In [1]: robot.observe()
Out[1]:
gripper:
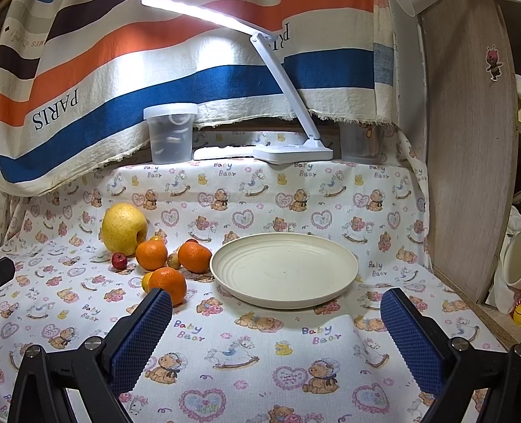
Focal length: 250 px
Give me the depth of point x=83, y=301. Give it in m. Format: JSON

{"answer_m": 0.254}

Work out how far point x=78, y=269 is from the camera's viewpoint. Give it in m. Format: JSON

{"answer_m": 0.332}

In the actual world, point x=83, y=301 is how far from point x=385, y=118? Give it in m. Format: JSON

{"answer_m": 0.483}

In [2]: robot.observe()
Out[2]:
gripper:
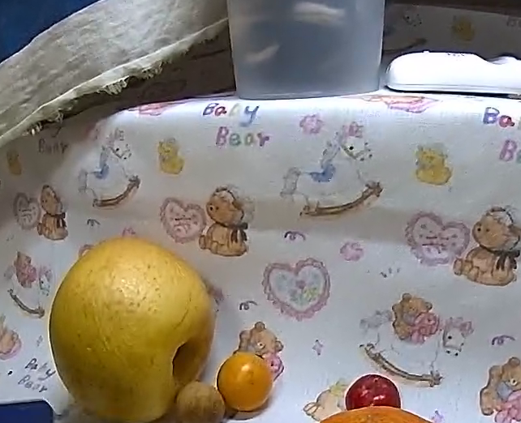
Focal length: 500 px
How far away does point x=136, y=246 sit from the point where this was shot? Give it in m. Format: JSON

{"answer_m": 0.232}

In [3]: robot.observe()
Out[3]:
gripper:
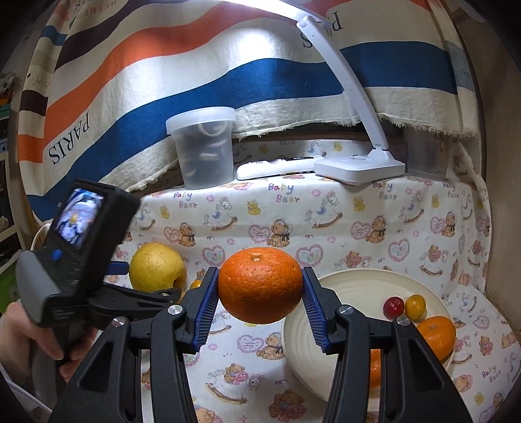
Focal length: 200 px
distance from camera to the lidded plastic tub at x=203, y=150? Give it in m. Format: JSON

{"answer_m": 0.246}

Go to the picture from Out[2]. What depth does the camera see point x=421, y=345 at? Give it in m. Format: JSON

{"answer_m": 0.225}

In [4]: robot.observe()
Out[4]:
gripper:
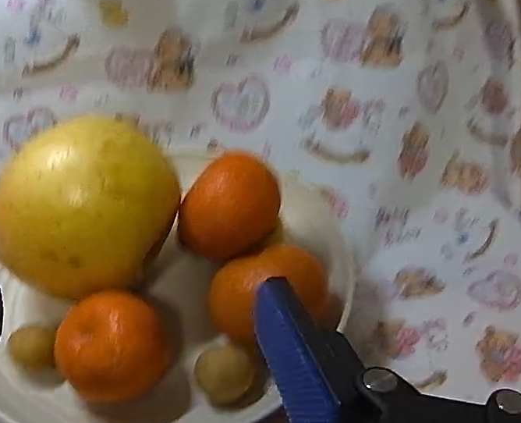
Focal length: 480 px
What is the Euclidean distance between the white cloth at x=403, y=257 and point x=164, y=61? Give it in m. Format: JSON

{"answer_m": 0.189}

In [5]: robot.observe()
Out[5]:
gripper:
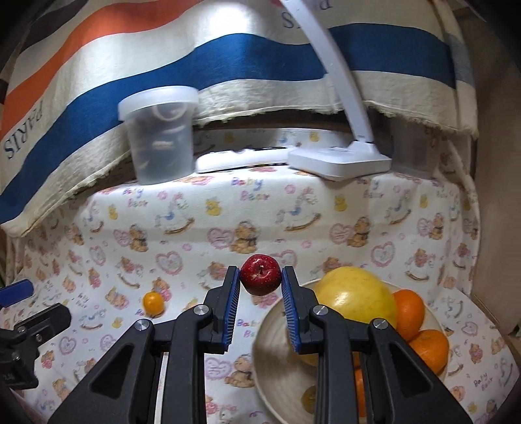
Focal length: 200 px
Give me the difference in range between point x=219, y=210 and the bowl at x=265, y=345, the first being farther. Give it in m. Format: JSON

{"answer_m": 0.045}

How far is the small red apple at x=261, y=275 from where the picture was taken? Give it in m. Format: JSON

{"answer_m": 0.116}

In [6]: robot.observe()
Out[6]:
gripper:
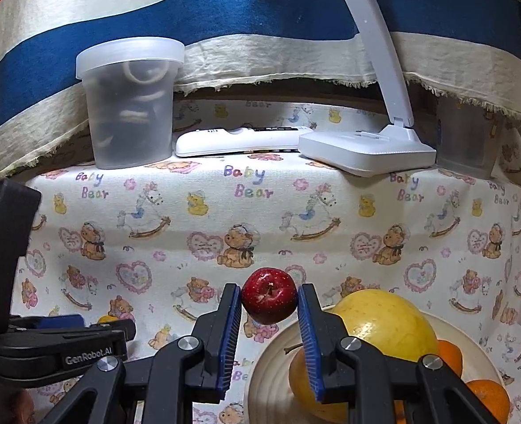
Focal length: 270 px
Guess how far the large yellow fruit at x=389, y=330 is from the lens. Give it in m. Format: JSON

{"answer_m": 0.115}

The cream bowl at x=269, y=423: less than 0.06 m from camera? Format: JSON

{"answer": false}

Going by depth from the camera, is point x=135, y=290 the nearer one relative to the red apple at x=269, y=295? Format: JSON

{"answer": false}

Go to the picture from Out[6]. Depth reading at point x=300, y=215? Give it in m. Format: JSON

{"answer_m": 0.207}

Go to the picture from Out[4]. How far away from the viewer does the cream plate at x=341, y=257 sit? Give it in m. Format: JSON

{"answer_m": 0.224}

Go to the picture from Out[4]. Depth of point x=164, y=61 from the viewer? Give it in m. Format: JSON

{"answer_m": 0.268}

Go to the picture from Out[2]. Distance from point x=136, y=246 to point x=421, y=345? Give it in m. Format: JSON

{"answer_m": 0.145}

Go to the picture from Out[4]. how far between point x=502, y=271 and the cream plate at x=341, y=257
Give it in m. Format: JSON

{"answer_m": 0.116}

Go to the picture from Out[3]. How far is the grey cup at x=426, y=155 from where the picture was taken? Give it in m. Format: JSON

{"answer_m": 0.213}

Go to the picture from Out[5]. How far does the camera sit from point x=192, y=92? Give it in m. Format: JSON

{"answer_m": 0.188}

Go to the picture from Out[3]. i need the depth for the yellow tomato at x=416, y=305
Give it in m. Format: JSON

{"answer_m": 0.161}

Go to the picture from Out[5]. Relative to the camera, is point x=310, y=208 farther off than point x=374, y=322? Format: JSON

{"answer": true}

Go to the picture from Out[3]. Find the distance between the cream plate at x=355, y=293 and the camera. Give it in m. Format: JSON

{"answer_m": 0.228}

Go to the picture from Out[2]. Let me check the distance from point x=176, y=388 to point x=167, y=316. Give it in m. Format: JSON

{"answer_m": 0.041}

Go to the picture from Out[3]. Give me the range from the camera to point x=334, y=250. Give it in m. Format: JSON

{"answer_m": 0.247}

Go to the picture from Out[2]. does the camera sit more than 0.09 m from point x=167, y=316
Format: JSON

{"answer": true}

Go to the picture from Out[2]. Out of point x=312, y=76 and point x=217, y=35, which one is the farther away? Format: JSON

{"answer": "point x=217, y=35"}

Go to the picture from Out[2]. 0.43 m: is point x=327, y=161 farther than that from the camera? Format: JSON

{"answer": false}

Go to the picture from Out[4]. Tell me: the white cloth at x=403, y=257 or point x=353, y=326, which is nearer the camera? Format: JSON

{"answer": "point x=353, y=326"}

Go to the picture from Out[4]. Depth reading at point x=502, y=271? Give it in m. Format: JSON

{"answer_m": 0.260}

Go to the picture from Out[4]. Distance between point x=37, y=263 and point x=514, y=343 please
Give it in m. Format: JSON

{"answer_m": 0.232}

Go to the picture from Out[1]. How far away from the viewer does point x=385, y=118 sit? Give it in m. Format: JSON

{"answer_m": 0.311}

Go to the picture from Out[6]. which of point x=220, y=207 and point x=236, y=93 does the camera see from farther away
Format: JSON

{"answer": "point x=236, y=93"}

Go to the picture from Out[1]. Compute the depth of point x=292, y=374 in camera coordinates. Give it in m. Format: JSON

{"answer_m": 0.175}

